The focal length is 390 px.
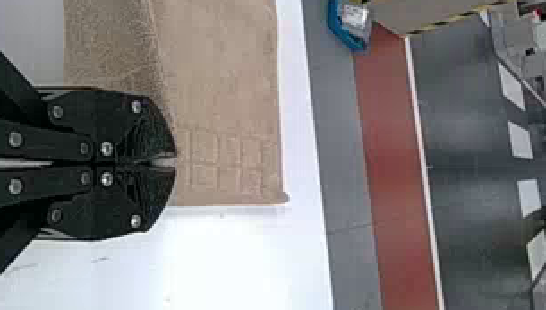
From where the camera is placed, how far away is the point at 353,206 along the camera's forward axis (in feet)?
6.74

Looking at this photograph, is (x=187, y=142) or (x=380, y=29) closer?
(x=187, y=142)

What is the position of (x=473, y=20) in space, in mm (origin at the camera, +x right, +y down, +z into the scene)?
(2681, -1798, 4995)

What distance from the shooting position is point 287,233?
426 mm

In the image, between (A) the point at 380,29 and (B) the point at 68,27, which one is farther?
(A) the point at 380,29

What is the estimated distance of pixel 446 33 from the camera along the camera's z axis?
12.983ft

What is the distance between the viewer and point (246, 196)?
1.254 ft

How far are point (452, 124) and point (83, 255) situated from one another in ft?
12.46

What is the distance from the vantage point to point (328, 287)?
1.520 ft

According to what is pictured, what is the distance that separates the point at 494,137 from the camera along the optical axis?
4924 millimetres

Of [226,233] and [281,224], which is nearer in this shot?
[226,233]

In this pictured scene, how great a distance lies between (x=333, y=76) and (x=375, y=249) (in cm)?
99.5

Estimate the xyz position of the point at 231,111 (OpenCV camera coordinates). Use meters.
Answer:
(-0.039, -0.041, 0.379)

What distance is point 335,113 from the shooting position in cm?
205.6

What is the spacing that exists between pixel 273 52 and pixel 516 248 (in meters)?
5.71

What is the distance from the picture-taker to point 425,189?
2851 mm

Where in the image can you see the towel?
[215, 63]

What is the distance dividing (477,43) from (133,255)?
566.3 cm
